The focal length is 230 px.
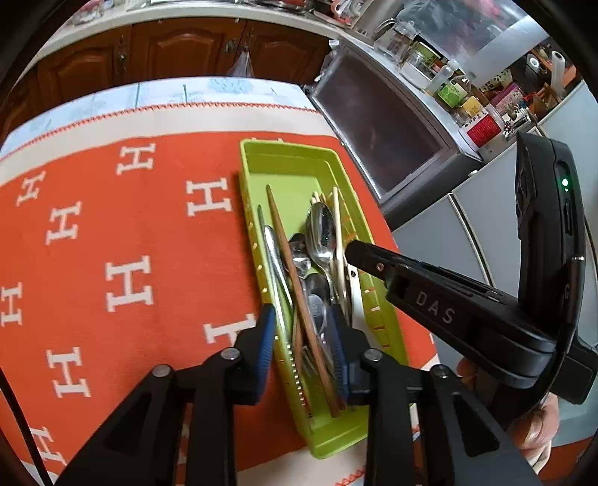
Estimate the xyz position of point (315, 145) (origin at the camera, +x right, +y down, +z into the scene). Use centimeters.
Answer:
(2.7, -16.8, 32.8)

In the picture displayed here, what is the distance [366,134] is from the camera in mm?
678

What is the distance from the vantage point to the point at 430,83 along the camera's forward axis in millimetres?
494

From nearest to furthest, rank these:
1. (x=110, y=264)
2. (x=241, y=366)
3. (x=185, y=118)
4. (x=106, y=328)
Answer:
(x=241, y=366)
(x=106, y=328)
(x=110, y=264)
(x=185, y=118)

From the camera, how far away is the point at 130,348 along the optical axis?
0.473 ft

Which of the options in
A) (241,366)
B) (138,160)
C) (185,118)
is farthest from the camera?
(185,118)

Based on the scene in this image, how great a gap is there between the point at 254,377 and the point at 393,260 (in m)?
0.10

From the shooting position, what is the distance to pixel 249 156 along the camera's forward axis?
0.760ft

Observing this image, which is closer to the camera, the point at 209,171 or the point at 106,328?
the point at 106,328

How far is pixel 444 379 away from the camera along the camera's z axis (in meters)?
0.06

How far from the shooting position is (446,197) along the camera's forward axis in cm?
52.6

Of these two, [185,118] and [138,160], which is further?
[185,118]

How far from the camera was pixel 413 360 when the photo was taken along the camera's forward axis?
24.8 centimetres

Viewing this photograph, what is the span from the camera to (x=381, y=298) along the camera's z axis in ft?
0.71

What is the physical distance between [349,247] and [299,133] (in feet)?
0.79

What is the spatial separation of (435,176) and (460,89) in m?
0.39

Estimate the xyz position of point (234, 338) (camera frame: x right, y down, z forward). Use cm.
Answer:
(-5.5, 7.3, 18.5)

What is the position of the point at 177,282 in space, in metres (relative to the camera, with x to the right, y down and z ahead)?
(-0.106, 0.025, 0.183)

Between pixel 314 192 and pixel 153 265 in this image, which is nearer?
pixel 153 265

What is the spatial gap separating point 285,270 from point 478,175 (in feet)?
1.82

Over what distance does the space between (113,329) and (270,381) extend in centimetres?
14.8

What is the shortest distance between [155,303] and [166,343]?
0.04 metres

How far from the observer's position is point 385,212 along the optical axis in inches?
28.38
